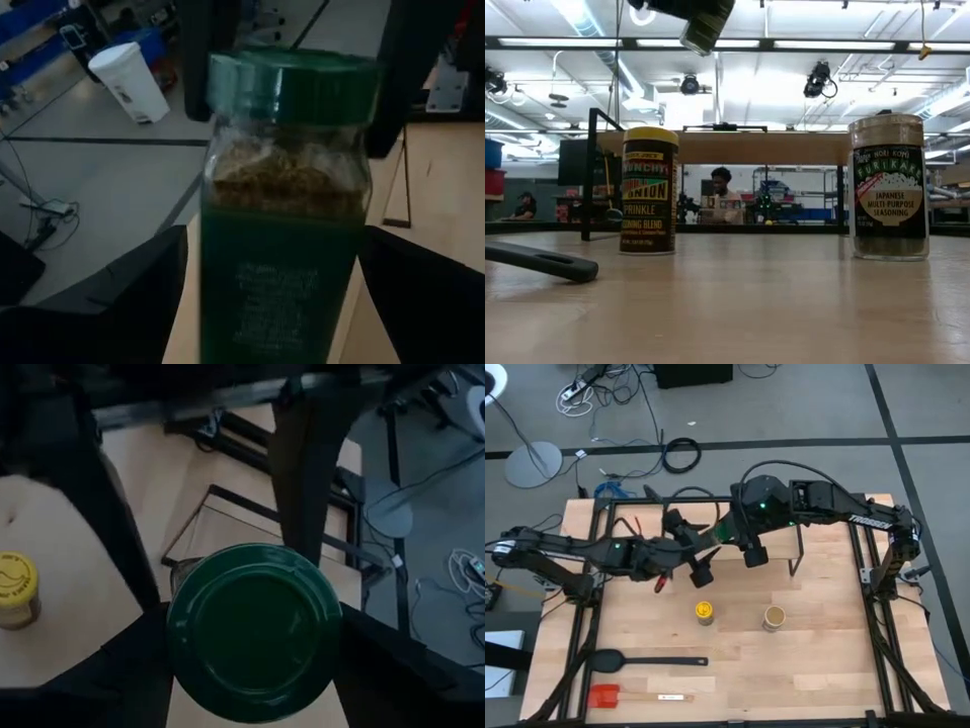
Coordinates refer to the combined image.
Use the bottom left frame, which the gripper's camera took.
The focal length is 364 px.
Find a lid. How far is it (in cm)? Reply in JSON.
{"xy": [254, 632], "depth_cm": 8.8}
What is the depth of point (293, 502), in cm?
14.5
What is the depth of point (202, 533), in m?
0.345
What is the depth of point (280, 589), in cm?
8.8
